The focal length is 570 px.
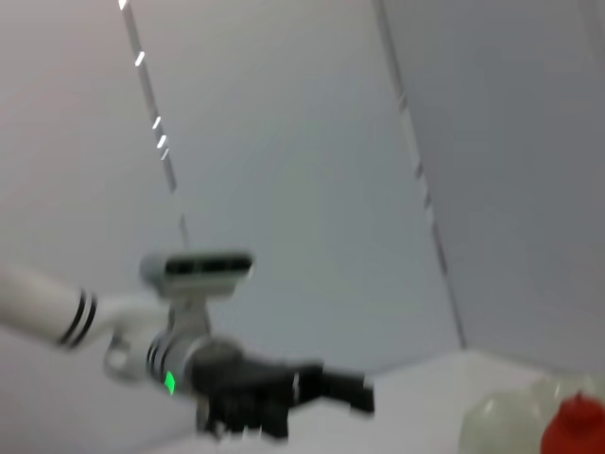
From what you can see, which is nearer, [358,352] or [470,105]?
[470,105]

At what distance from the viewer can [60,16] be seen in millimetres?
848

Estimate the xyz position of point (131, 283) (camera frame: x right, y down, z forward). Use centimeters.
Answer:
(-26.5, 8.2, 86.0)

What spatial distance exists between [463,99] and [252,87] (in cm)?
32.4

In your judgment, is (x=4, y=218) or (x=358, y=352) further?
(x=358, y=352)

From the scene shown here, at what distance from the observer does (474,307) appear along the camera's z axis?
91.7cm

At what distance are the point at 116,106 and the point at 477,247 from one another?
58.0 centimetres

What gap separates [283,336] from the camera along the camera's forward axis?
0.912 m

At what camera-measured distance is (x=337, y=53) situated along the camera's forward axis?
0.939m

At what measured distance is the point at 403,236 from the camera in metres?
0.957

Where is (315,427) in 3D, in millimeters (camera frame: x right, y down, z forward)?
(8, 262, 754)

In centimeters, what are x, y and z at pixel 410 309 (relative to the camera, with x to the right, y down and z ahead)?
(17.0, 13.6, 95.7)

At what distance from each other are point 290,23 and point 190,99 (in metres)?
0.205

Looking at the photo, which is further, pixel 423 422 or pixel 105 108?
pixel 105 108

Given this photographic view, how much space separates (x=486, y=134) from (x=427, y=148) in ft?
0.507

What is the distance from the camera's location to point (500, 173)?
0.773 metres

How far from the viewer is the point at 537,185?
2.345 feet

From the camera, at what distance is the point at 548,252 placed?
2.373 ft

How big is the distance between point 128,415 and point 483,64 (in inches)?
27.67

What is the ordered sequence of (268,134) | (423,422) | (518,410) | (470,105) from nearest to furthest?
1. (518,410)
2. (423,422)
3. (470,105)
4. (268,134)

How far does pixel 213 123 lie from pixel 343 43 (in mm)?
253

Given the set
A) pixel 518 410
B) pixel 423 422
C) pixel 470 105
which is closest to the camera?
pixel 518 410

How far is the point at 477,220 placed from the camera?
84.7cm
